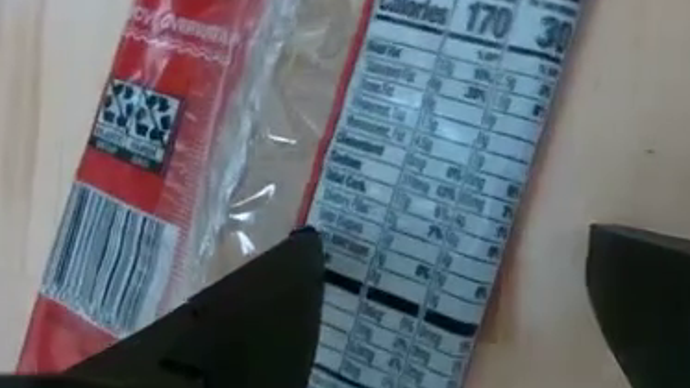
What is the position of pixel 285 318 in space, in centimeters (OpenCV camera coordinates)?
(-0.8, 1.7, 8.4)

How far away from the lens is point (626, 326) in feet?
0.290

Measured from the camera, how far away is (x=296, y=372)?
91mm

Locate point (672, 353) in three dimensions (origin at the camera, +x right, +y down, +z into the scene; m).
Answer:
(0.043, 0.021, 0.076)

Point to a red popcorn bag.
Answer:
[411, 130]

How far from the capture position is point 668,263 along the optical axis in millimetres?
79

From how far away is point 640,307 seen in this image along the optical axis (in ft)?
0.275

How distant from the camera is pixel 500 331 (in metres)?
0.116

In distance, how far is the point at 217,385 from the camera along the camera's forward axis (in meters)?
0.063

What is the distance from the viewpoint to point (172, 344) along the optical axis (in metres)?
0.066

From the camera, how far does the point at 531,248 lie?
0.373 feet
